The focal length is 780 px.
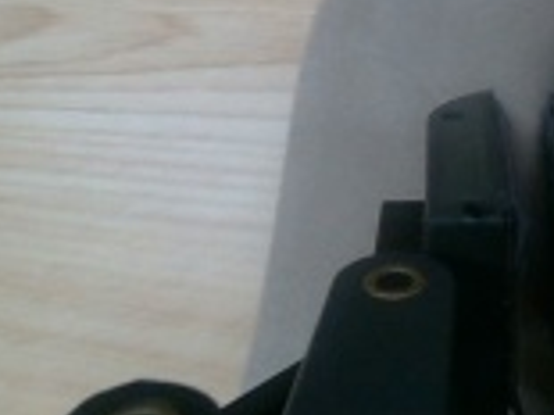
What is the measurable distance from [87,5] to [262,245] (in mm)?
83

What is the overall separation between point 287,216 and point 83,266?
47 millimetres

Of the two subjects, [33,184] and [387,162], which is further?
[33,184]

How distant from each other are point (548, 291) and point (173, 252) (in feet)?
0.308

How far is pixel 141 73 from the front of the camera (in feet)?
0.616

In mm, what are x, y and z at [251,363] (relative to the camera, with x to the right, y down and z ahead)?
(-3, 26, 139)

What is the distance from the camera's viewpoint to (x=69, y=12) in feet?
0.663

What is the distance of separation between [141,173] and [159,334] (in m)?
0.036

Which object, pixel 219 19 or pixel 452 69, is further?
pixel 219 19

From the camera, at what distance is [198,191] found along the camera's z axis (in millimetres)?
171

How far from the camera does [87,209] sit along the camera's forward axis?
0.178 m

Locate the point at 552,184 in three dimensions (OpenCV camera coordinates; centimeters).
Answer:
(3.3, -0.3, 9.0)

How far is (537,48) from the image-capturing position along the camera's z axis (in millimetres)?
135

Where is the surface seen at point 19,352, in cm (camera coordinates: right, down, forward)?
(-4.9, 2.8, 17.1)

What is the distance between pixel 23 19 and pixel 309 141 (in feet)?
0.292

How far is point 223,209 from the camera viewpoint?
0.168m

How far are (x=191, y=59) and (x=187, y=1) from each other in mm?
17

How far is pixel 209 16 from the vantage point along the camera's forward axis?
0.188 meters

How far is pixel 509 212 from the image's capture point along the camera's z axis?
0.076 metres

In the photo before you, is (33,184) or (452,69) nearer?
(452,69)

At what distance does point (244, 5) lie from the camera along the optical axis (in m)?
0.186
